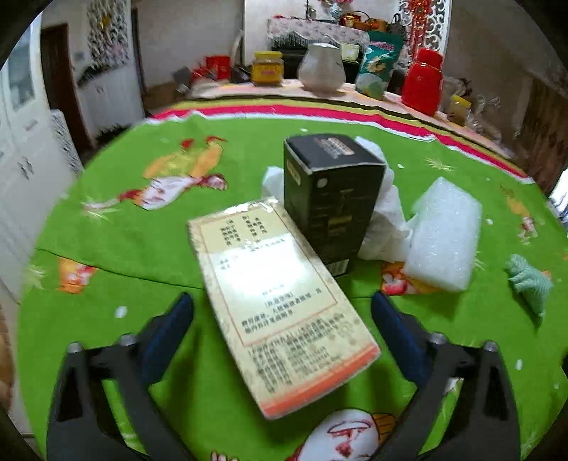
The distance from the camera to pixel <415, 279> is 6 inches.
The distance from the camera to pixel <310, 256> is 4 inches.
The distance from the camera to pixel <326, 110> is 15 inches.
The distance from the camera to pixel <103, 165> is 9 inches.
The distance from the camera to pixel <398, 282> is 6 inches.
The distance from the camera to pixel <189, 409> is 3 inches.
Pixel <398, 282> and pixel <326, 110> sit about 14 inches from each other.
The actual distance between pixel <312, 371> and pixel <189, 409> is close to 3 inches.
